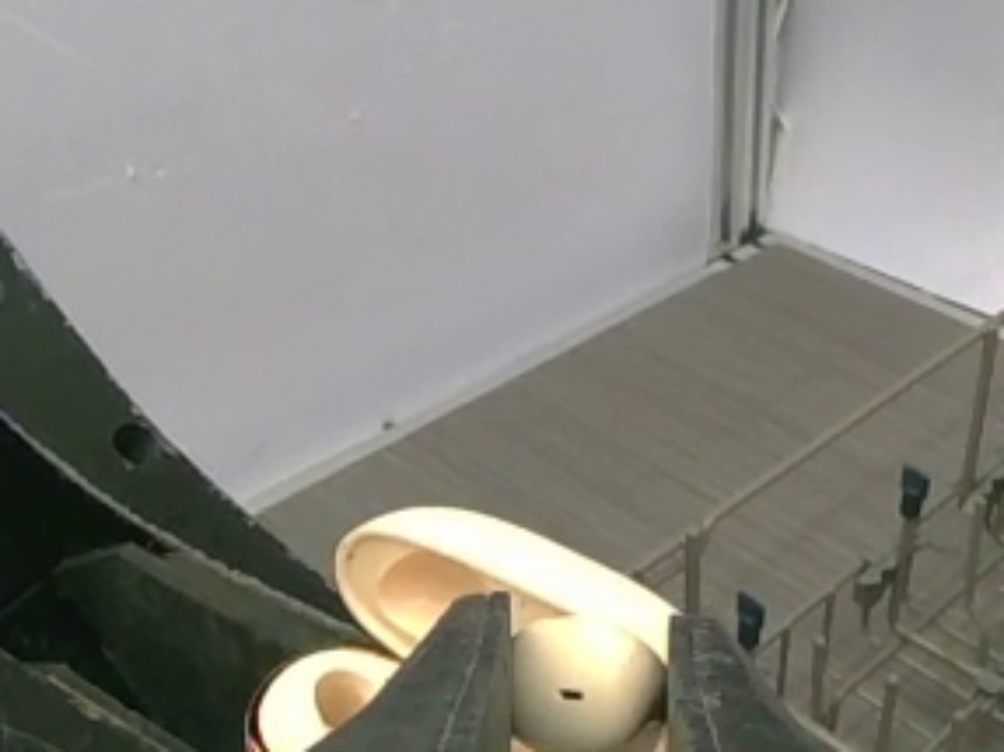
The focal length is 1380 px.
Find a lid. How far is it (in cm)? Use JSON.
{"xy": [407, 561], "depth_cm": 16.7}
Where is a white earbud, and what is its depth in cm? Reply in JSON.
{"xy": [585, 680], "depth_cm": 14.4}
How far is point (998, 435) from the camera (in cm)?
76.6
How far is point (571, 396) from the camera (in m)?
0.81
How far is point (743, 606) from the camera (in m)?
0.49
